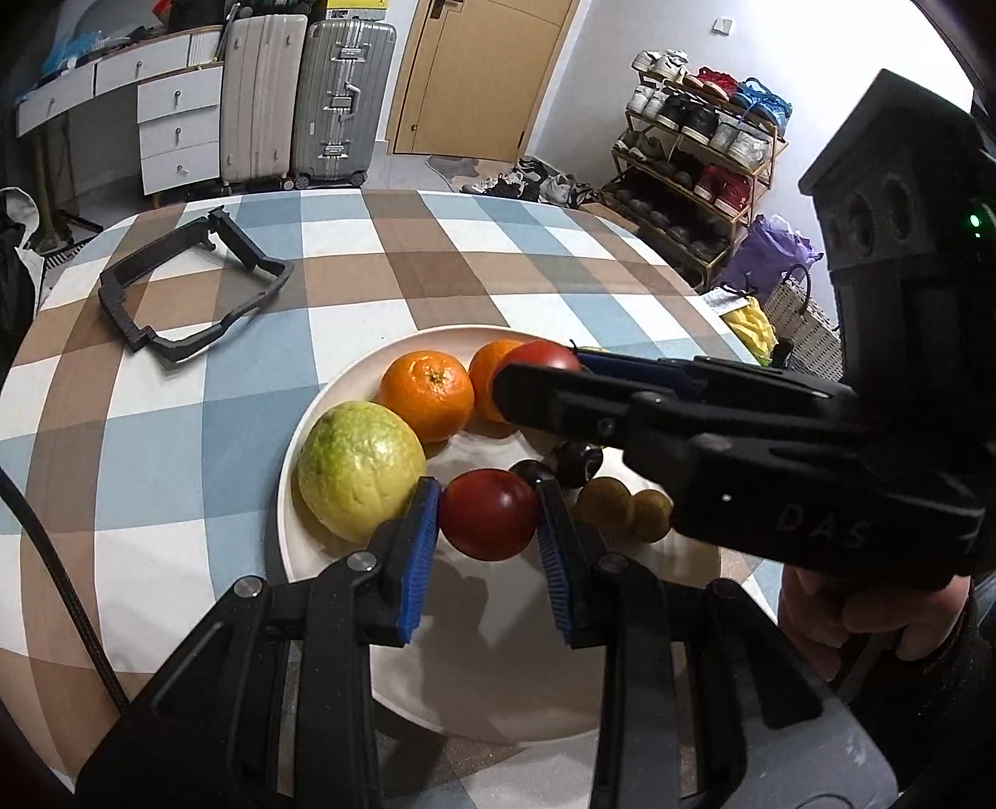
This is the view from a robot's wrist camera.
Suppose the shoe rack seen at 691,156 moved straight down the image without any sideways drift. Would it end up in the left half of the frame?
no
If you had to point to where the shoe rack seen at 691,156 isn't, would you point right or left of centre?
left
